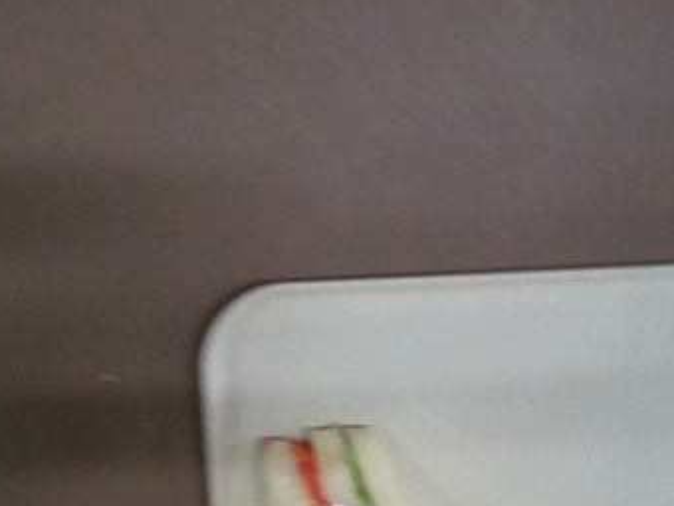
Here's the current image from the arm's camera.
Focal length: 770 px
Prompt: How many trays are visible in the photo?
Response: One tray is visible.

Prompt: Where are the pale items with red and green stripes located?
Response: They are on the white tray.

Prompt: Judge whether the brown tabletop near x=288, y=58 lies more than 17 centimeters away from the camera.
Response: yes

Prompt: Where along the depth axis is the spot at pixel x=153, y=473, counting from the camera? Tell me briefly.
Response: About 31.0 centimeters.

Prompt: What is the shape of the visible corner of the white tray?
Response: Smoothly rounded

